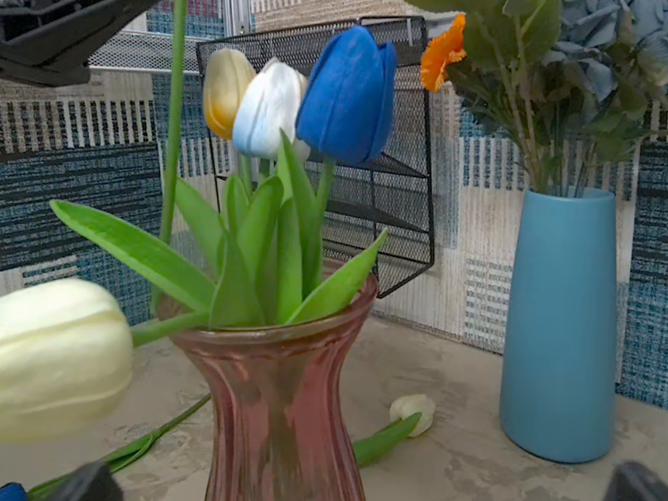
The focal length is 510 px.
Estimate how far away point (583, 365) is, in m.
0.419
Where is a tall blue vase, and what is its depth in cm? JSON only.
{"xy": [557, 385], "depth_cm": 42.5}
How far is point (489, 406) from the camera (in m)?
0.529
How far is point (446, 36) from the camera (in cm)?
46.4
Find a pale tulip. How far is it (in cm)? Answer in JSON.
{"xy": [226, 71], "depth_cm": 26.6}
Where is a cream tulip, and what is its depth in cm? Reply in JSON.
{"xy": [14, 347], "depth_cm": 12.2}
